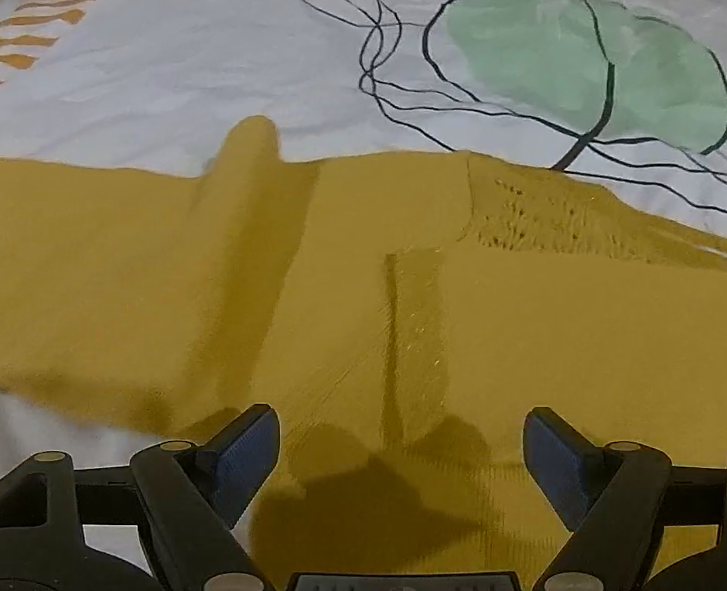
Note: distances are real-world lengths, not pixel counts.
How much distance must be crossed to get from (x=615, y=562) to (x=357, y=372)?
0.125m

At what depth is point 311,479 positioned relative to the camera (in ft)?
0.521

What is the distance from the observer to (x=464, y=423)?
0.173 meters

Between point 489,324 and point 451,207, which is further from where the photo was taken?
point 451,207

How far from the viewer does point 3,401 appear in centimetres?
16.4

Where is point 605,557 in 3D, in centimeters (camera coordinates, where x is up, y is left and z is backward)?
(-3.4, -3.1, -6.4)

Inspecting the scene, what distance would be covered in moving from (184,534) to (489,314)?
0.148m

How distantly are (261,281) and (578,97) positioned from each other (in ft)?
0.770

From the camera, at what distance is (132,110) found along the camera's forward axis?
28.3cm

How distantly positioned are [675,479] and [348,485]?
96 millimetres

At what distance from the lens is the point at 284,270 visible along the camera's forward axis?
0.209 m

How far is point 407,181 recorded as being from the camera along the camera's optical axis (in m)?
0.248

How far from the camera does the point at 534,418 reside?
12.9 centimetres

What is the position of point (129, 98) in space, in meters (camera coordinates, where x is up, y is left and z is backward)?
(0.109, 0.132, -0.290)

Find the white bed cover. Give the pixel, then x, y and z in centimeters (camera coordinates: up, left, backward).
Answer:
(330, 25), at (18.6, 2.5, -36.6)

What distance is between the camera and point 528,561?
5.71 inches

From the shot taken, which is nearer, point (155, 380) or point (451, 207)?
point (155, 380)

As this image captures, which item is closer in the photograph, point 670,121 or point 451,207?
point 451,207
